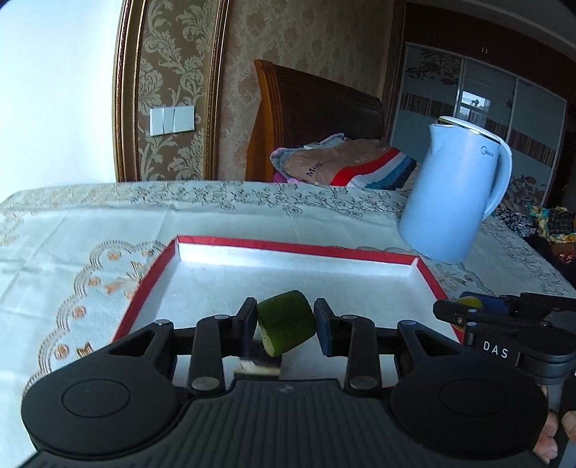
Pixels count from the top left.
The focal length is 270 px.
How far apart, point to point, are the green chunk at x=286, y=324 and the dark roll at x=257, y=364? -> 7.2 centimetres
Tell me the distance from the viewpoint to the dark roll at x=257, y=364. -> 18.5 centimetres
Would the tray at x=144, y=288 be farther from the viewpoint than the green chunk at x=286, y=324? (Y/N) -> Y
